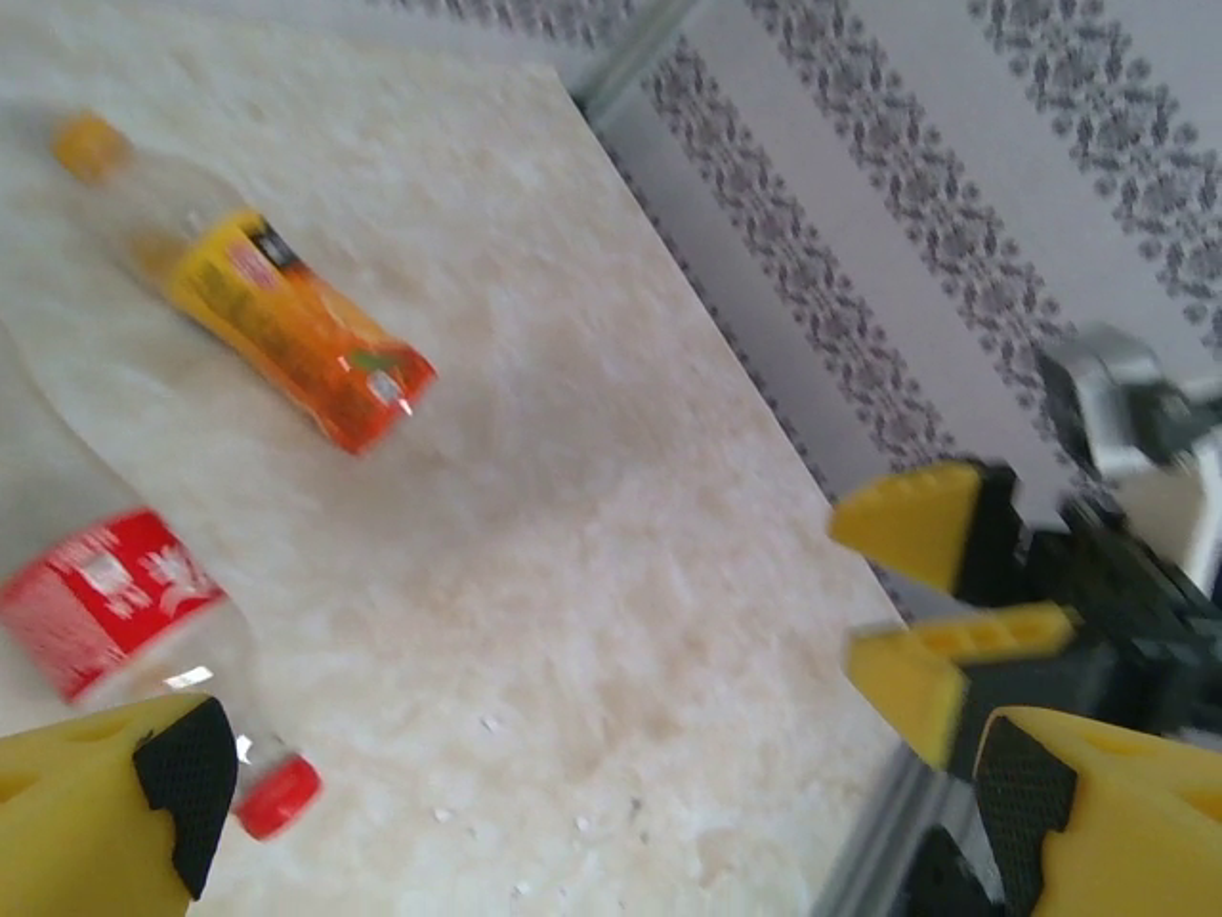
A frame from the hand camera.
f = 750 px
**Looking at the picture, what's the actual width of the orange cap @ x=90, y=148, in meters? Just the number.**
0.032

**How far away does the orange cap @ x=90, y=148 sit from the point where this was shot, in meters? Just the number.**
0.343

